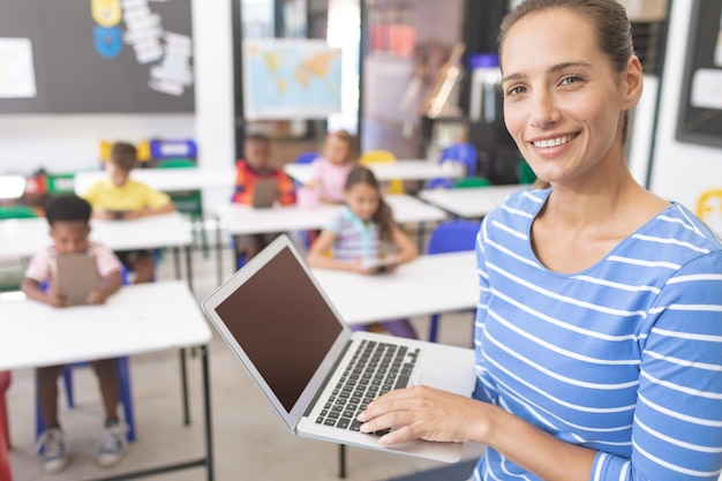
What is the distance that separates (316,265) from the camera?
2547mm

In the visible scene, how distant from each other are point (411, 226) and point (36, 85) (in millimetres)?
3323

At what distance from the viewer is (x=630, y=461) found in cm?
85

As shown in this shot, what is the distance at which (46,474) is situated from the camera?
94.1 inches

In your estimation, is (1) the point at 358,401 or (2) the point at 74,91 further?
(2) the point at 74,91

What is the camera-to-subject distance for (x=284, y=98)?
560cm

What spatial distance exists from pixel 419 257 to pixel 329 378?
1647mm

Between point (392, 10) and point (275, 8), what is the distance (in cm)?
413

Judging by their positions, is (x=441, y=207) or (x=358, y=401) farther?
(x=441, y=207)

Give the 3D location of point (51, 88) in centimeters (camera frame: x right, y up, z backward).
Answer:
(-243, 120, -482)

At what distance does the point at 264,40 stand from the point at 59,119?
184 cm

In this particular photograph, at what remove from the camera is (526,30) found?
2.82ft

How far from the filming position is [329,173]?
14.0 feet

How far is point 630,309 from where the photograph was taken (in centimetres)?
82

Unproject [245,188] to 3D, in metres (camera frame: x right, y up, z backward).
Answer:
(-0.80, 0.36, -4.24)

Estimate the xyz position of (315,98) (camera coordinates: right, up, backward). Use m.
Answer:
(-0.43, 1.33, -5.74)

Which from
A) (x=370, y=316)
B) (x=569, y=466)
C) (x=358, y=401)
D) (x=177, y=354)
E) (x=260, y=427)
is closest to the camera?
(x=569, y=466)

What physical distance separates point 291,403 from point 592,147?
2.02ft

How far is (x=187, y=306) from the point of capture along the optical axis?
219 cm

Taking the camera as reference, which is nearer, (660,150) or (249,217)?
(249,217)

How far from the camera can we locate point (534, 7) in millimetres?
873

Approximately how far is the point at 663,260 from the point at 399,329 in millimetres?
2004

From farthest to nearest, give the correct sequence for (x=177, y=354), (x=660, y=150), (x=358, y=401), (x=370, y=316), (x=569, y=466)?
(x=660, y=150) > (x=177, y=354) > (x=370, y=316) > (x=358, y=401) > (x=569, y=466)
